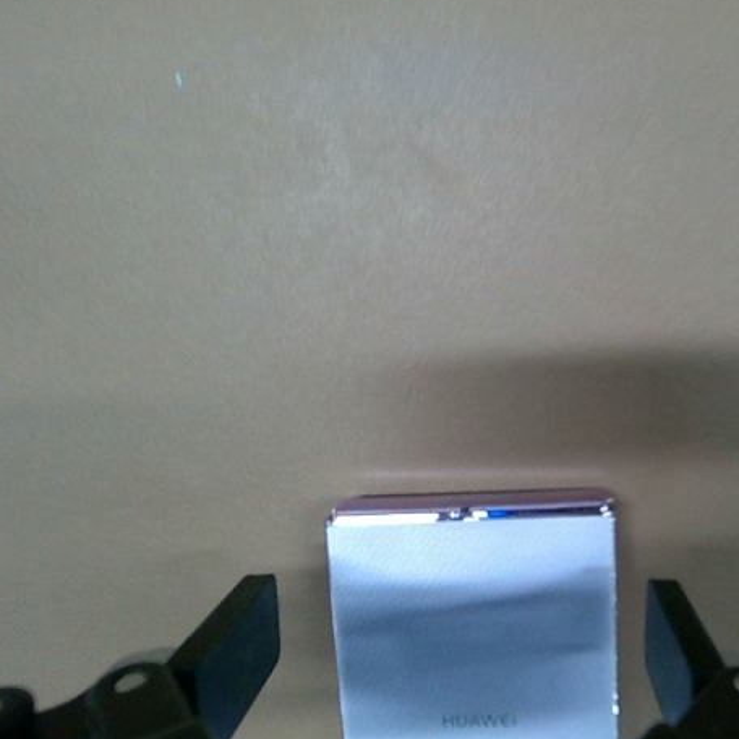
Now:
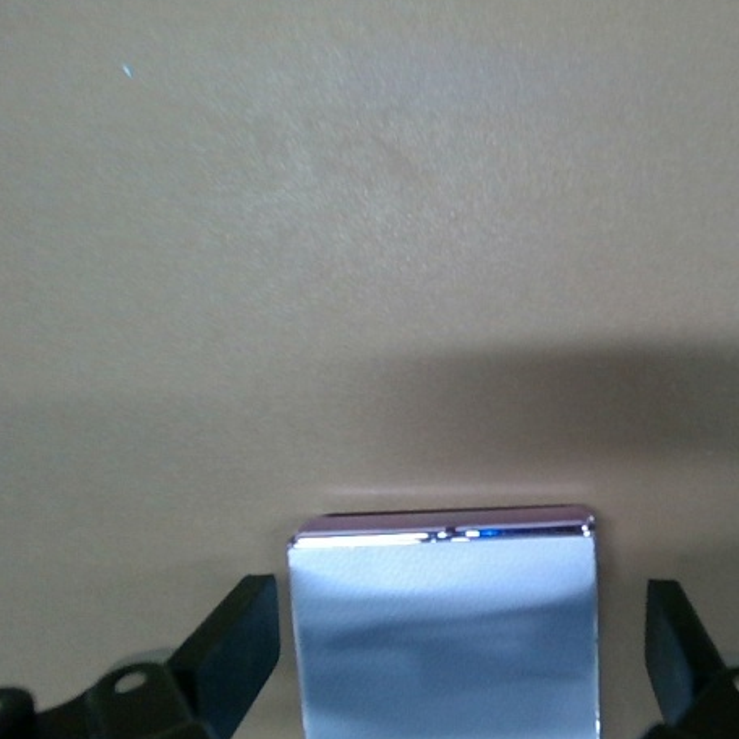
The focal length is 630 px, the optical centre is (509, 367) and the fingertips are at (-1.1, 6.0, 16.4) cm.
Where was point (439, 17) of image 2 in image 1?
[471, 28]
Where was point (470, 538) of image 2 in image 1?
[497, 518]
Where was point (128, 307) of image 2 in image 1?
[176, 300]
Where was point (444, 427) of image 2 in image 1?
[472, 414]
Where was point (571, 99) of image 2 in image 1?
[593, 106]
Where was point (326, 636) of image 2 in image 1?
[361, 608]
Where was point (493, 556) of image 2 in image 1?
[518, 535]
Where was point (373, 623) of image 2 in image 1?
[405, 596]
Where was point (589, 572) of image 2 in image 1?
[608, 551]
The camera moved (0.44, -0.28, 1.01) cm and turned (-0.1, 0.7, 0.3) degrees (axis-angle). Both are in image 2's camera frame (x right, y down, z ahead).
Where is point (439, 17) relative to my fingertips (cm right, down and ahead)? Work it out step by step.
Same point in image 1: (471, 28)
Lens distortion: small
With the camera's turn undone = (471, 28) rotated by (0.1, -0.7, -0.3) degrees = (461, 27)
Parallax in x = 461 - 439 = 22 px
Pixels from centre = 461 - 509 = -48 px
Depth = (focal length * move right - pixels from centre * move ahead) / parallax = (630 * 0.44 - (-48) * 1.01) / 22 = (277.2 - (-48.48)) / 22 = 325.68 / 22 = 14.8 cm
Right of the camera = (x - centre x) * depth / focal length = (439 - 509) * 14.8 / 630 = -1.6 cm
Down from the camera = (y - centre y) * depth / focal length = (17 - 367) * 14.8 / 630 = -8.2 cm
Offset = (right, down, depth) - fingertips = (-1.6, -8.2, 14.8) - (-1.1, 6.0, 16.4) = (-0.5, -14.2, -1.6) cm
Is that point where the fingertips would close? no
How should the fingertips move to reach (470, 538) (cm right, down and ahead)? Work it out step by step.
Same point in image 1: (497, 518)
Lens distortion: small
With the camera's turn undone = (497, 518) rotated by (0.1, -0.7, -0.3) degrees = (490, 517)
Parallax in y = 517 - 538 = -21 px
Pixels from centre = 517 - 367 = 150 px
Depth = (focal length * move down - pixels from centre * move ahead) / parallax = (630 * (-0.28) - 150 * 1.01) / (-21) = (-176.4 - 151.5) / (-21) = -327.9 / (-21) = 15.6 cm
Right of the camera = (x - centre x) * depth / focal length = (470 - 509) * 15.6 / 630 = -1.0 cm
Down from the camera = (y - centre y) * depth / focal length = (538 - 367) * 15.6 / 630 = 4.2 cm
Offset = (right, down, depth) - fingertips = (-1.0, 4.2, 15.6) - (-1.1, 6.0, 16.4) = (0.1, -1.8, -0.8) cm
Is that point where the fingertips would close? maybe
